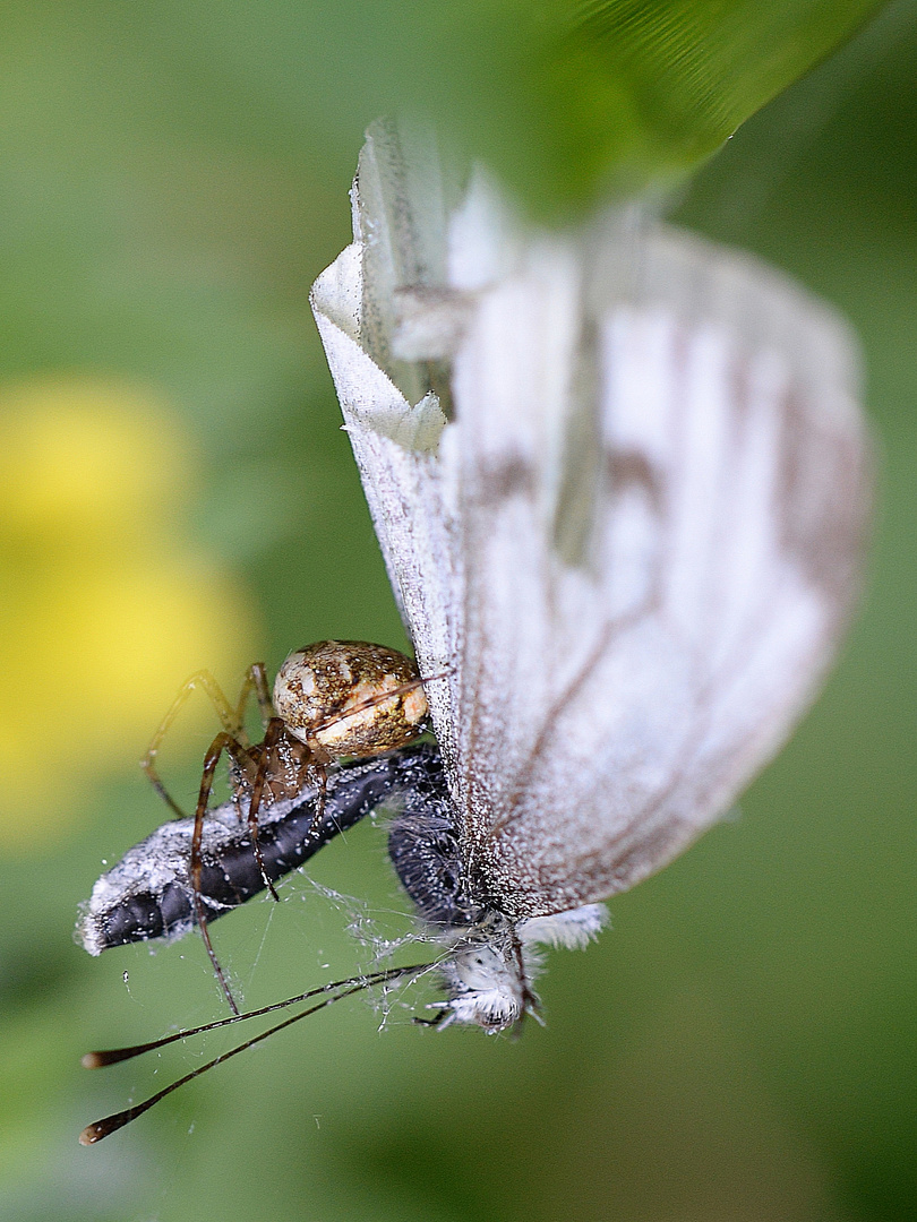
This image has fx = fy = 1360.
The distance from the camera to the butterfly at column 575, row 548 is 3.7 cm.
